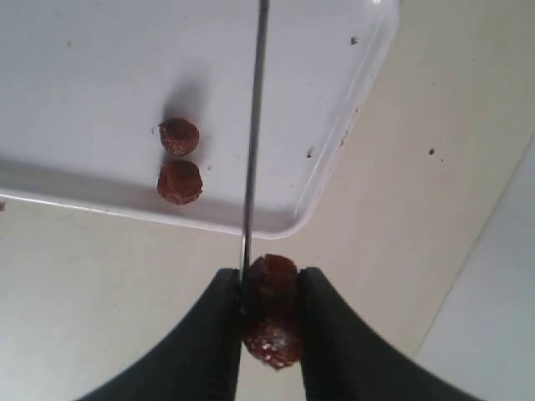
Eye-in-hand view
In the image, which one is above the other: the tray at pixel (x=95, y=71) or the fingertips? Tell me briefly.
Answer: In the image, the tray at pixel (x=95, y=71) is above the fingertips.
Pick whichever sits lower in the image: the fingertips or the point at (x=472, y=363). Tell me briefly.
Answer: The point at (x=472, y=363) is lower in the image.
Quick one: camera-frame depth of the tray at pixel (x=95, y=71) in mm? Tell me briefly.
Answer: Looks like 226 mm.
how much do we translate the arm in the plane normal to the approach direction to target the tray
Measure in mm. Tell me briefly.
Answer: It needs 93 mm left and 52 mm up.
